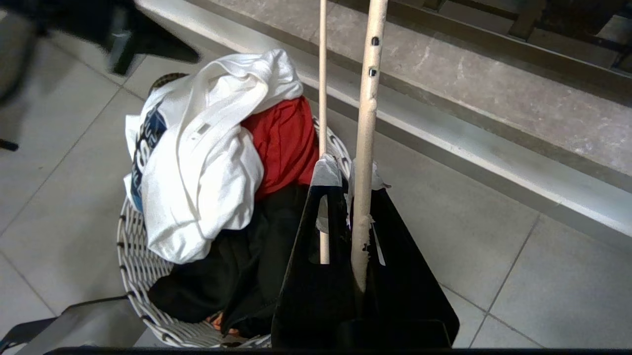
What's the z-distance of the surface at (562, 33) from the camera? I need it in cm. 41.6
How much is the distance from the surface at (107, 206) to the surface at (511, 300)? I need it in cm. 103.4
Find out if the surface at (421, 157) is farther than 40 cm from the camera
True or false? true
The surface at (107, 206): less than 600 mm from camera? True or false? false
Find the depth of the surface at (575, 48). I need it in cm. 40.7
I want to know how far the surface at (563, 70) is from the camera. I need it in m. 0.423
